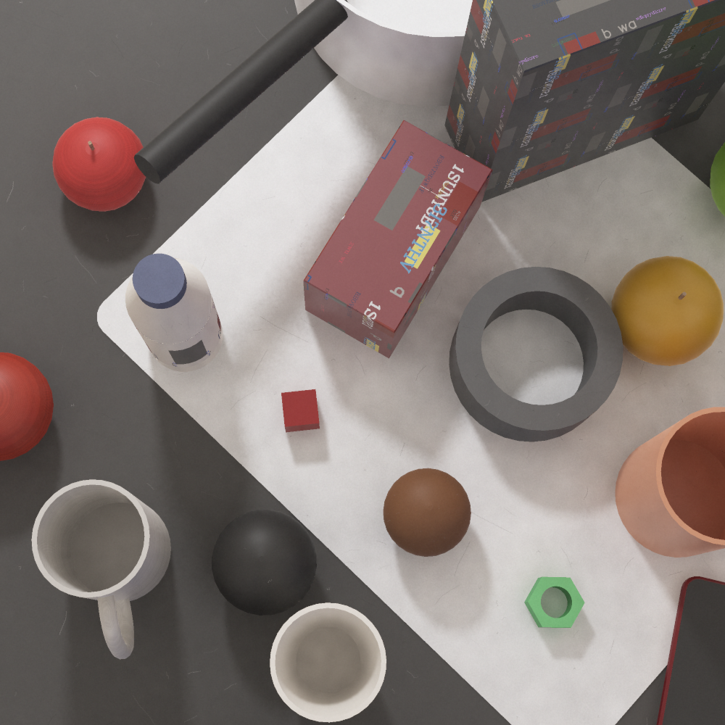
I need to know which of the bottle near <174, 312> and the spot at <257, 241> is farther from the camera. spot at <257, 241>
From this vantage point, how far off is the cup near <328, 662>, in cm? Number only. 84.0
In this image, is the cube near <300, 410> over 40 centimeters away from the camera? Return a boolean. True
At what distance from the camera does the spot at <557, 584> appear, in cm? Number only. 84.1
